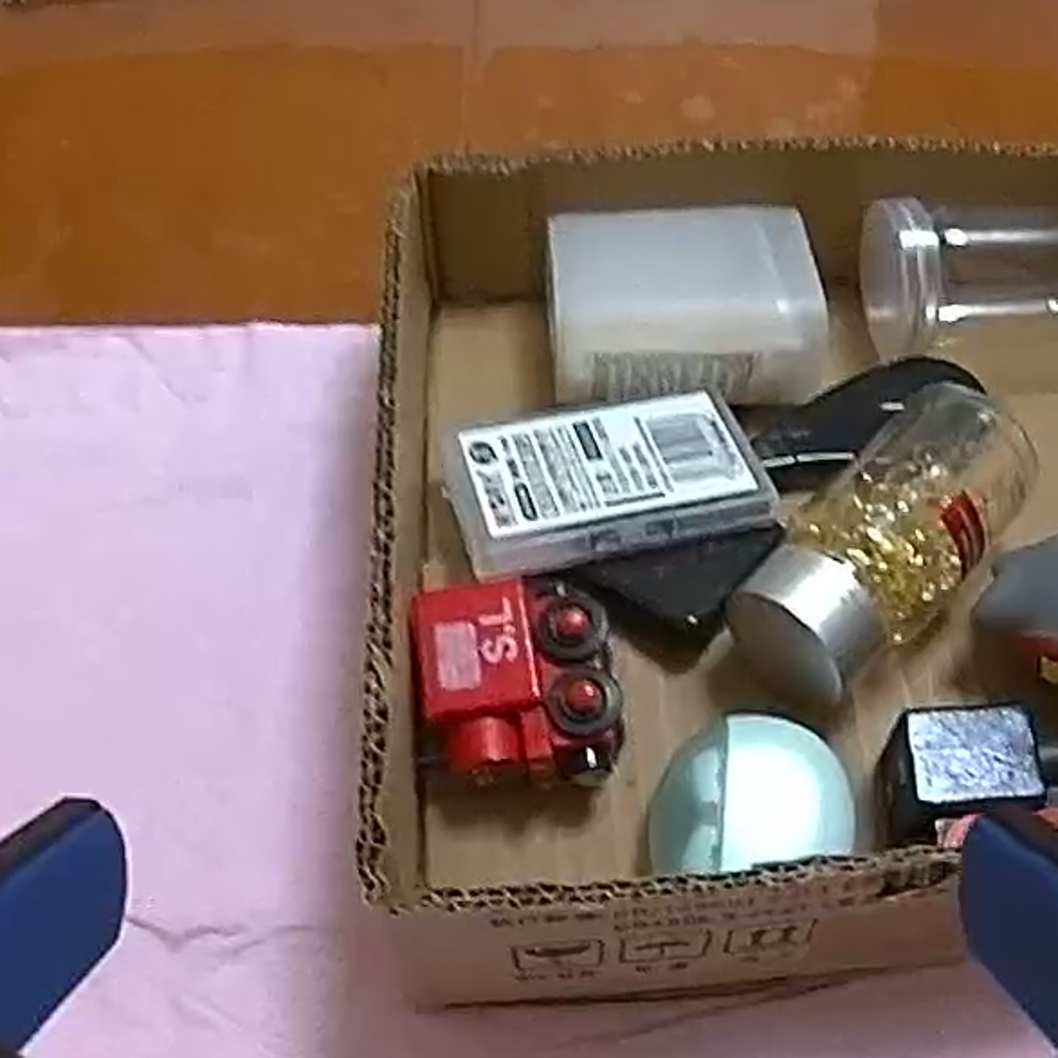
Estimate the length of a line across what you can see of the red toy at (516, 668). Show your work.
Physical size ≈ 5.0 cm
Edges: (512, 579), (523, 777)
Apparent size = sqrt((523 - 512)^2 + (777 - 579)^2) = 198 px
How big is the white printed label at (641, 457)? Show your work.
Physical size ≈ 7.7 cm
Edges: (473, 484), (738, 443)
Apparent size = sqrt((738 - 473)^2 + (484 - 443)^2) = 268 px
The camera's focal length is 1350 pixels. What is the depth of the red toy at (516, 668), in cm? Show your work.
Distance = focal length * physical size / apparent size = 1350 * 5.0 / 198 = 34.1 cm
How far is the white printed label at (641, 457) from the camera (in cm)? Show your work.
Distance = focal length * physical size / apparent size = 1350 * 7.7 / 268 = 38.8 cm
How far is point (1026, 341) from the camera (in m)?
0.446
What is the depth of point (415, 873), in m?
0.312
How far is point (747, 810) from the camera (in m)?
0.316
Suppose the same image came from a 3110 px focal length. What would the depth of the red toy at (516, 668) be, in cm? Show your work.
Distance = focal length * physical size / apparent size = 3110 * 5.0 / 198 = 78.5 cm
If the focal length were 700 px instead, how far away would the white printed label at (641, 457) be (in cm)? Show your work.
Distance = focal length * physical size / apparent size = 700 * 7.7 / 268 = 20.1 cm
